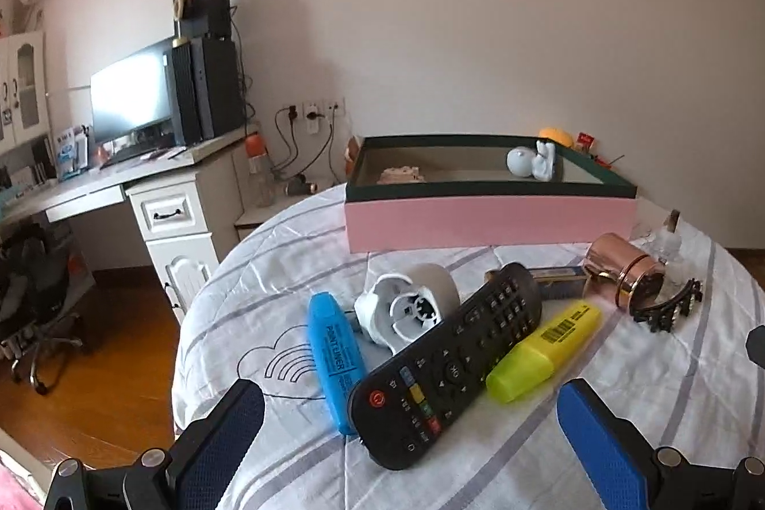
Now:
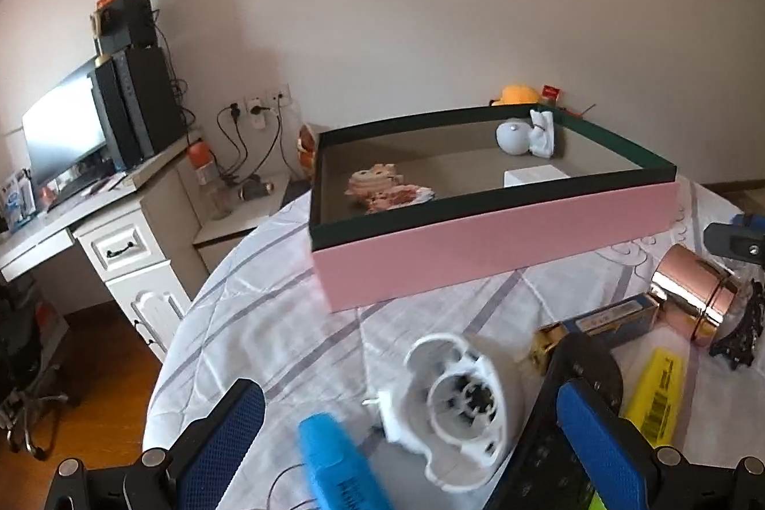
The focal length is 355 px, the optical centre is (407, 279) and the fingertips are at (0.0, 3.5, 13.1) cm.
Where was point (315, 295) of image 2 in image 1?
[340, 242]
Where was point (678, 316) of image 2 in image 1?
[609, 289]
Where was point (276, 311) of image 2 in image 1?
[310, 246]
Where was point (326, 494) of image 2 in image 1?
[317, 332]
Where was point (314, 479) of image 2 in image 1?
[312, 326]
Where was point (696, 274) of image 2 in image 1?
[621, 251]
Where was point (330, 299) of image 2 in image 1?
[350, 244]
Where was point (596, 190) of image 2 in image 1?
[562, 193]
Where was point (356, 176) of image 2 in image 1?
[386, 171]
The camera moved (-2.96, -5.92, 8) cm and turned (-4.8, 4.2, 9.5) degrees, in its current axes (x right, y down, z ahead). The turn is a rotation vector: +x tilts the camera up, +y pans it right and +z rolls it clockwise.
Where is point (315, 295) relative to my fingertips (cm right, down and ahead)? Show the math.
Match in image 1: (340, 242)
Lens distortion: small
Corrected for the turn = (340, 242) rotated by (4.8, -4.2, -9.5) degrees = (304, 225)
Shift in y = 225 - 295 = -70 px
Pixels from centre = 225 - 279 = -54 px
Depth = (focal length * move down - pixels from centre * move ahead) / shift = (355 * (-5.92) - (-54) * 8) / (-70) = (-2101.6 - (-432)) / (-70) = -1669.6 / (-70) = 23.9 cm
Right of the camera ~ -6.4 cm
Down from the camera ~ 1.1 cm
Offset = (right, down, depth) - fingertips = (-6.4, 1.1, 23.9) - (0.0, 3.5, 13.1) = (-6.4, -2.4, 10.8) cm
If I closed now, would that point be between the fingertips? no
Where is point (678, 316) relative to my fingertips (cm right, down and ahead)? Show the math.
Match in image 1: (609, 289)
Lens distortion: too large to triangulate
Estimated depth ~ 15.5 cm
Right of the camera ~ 15.2 cm
Down from the camera ~ 2.1 cm
Offset = (right, down, depth) - fingertips = (15.2, 2.1, 15.5) - (0.0, 3.5, 13.1) = (15.2, -1.4, 2.4) cm
If I closed now, would that point be between the fingertips? no
